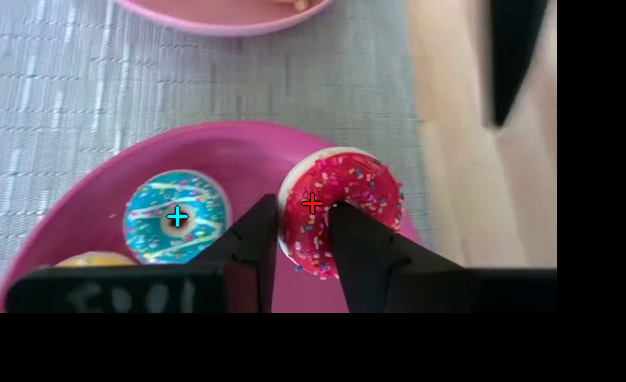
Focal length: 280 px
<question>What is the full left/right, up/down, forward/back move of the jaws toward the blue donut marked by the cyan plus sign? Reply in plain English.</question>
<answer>Head 6.1 cm to the left, 1.8 cm down and 2.4 cm forward.</answer>
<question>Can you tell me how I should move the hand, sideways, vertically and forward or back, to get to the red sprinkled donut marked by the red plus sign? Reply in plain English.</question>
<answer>About 0.0 cm to the right, 1.0 cm up and 1.5 cm back.</answer>
